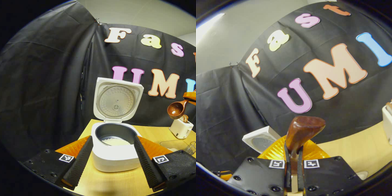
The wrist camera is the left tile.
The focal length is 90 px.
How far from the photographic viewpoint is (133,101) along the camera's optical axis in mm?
414

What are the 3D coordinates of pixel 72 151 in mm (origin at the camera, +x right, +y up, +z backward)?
(-37, -77, -90)

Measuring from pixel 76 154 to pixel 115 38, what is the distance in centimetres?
110.5

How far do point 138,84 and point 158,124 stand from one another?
28.17 inches

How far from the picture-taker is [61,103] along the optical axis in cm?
68.4

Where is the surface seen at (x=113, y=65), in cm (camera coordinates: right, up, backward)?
(14.4, 38.1, -81.9)

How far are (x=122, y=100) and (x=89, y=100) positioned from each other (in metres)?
0.479

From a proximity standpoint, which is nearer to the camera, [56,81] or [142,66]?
[56,81]

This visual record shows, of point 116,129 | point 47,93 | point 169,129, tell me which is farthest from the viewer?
point 169,129

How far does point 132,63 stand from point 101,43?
43.4 cm

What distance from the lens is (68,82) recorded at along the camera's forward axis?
70.0 cm

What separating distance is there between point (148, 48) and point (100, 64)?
0.542 m

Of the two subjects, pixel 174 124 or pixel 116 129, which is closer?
pixel 116 129

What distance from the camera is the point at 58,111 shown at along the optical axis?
0.666 metres

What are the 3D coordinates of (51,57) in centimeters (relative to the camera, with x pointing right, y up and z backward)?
(-32.2, 30.1, -46.0)

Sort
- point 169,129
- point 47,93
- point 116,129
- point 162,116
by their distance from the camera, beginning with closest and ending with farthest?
point 116,129
point 47,93
point 169,129
point 162,116

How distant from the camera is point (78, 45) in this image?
0.663 meters

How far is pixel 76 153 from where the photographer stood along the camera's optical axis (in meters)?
0.084

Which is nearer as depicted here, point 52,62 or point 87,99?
point 52,62

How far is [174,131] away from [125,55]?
0.974 metres

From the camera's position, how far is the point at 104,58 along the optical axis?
2.668 feet

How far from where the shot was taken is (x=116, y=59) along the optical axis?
799 millimetres

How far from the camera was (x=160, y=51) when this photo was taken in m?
0.604
